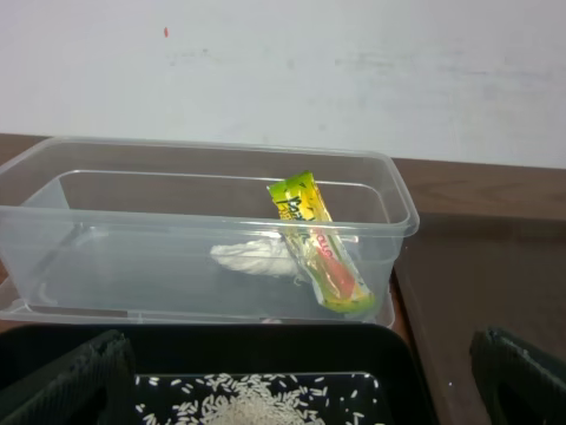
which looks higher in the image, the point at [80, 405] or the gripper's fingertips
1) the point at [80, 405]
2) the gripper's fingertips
2
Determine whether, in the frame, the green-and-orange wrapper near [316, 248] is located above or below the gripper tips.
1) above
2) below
1
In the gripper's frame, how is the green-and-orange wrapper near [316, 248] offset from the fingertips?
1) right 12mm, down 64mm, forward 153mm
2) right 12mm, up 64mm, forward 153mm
1
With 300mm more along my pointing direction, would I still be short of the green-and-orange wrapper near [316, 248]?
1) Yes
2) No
2
